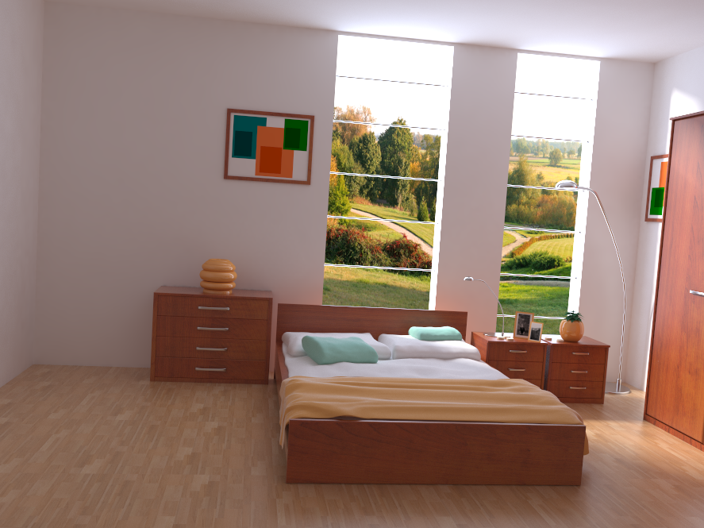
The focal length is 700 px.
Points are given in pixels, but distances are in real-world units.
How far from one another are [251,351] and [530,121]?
165 inches

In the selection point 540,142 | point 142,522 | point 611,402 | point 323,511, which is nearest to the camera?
point 142,522

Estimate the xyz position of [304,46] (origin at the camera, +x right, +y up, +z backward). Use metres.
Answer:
(-0.35, 1.61, -5.23)

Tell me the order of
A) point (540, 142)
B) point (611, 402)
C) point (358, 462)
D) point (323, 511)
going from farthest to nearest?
point (540, 142)
point (611, 402)
point (358, 462)
point (323, 511)

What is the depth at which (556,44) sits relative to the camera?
17.2 feet

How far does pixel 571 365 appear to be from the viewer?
4.98 m

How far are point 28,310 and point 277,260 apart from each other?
179 cm

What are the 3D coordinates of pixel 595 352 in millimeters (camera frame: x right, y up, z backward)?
(1733, -633, -5002)

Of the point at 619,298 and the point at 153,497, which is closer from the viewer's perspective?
the point at 153,497

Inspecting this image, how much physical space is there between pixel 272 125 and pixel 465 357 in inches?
86.9

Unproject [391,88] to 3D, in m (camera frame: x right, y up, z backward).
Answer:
(0.42, 1.85, -7.44)

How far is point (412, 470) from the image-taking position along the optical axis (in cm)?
328

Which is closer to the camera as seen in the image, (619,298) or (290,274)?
(290,274)

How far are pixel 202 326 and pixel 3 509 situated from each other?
7.28ft

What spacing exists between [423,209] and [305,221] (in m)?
2.50

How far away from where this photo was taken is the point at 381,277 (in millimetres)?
7586

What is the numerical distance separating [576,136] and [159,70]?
4.38 meters

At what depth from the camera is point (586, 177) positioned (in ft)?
18.6

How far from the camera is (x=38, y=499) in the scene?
2867 mm

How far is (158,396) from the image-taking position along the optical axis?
14.8 feet

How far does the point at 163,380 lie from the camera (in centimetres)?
488

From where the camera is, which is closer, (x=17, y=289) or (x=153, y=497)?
(x=153, y=497)

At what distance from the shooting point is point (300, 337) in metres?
4.68
